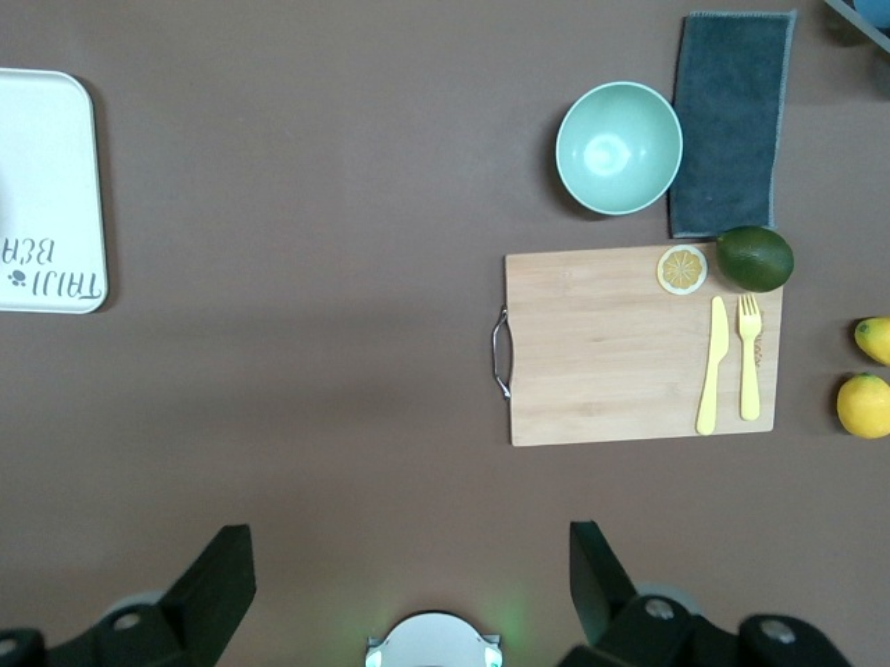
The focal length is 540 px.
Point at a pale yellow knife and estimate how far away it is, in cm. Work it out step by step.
Position in the image: (705, 423)
Edge pixels: (705, 434), (723, 302)
Apparent span = √((723 − 705)² + (434 − 302)²) = 133 px
Real span ≈ 16.5 cm
Depth = focal length × real span / apparent span = 540 × 16.5 / 133 = 67.0 cm
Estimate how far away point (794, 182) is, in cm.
61.8
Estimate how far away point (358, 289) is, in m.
0.637
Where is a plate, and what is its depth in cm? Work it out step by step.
Position in the image: (50, 202)
Edge pixels: (53, 71), (53, 311)
Apparent span = 311 − 71 = 240 px
Real span ≈ 26.8 cm
Depth = focal length × real span / apparent span = 540 × 26.8 / 240 = 60.3 cm
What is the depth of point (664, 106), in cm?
55.6
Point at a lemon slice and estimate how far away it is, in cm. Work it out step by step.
Position in the image: (682, 264)
Edge pixels: (657, 269), (707, 269)
Apparent span = 707 − 657 = 50 px
Real span ≈ 5.9 cm
Depth = focal length × real span / apparent span = 540 × 5.9 / 50 = 63.7 cm
